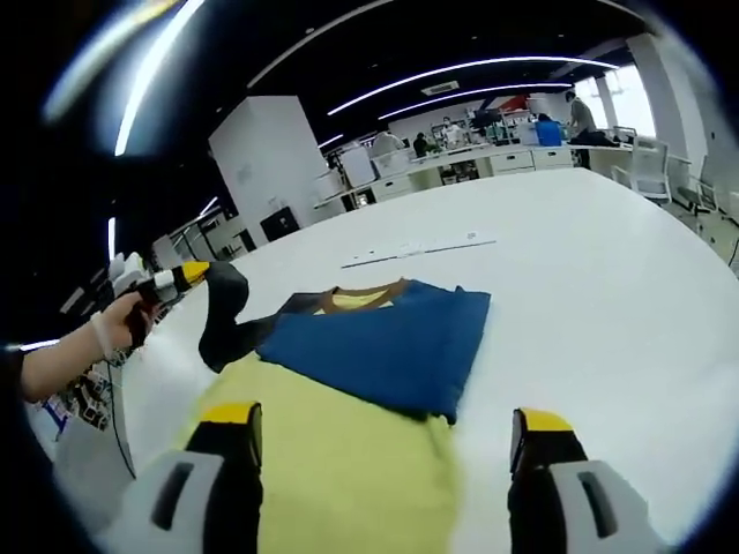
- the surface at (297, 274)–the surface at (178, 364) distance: 15 inches
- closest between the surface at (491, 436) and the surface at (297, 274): the surface at (491, 436)
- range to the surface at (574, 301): 7 inches
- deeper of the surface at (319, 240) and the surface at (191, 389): the surface at (319, 240)
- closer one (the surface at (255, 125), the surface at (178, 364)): the surface at (178, 364)
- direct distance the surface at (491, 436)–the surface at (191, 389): 17 inches
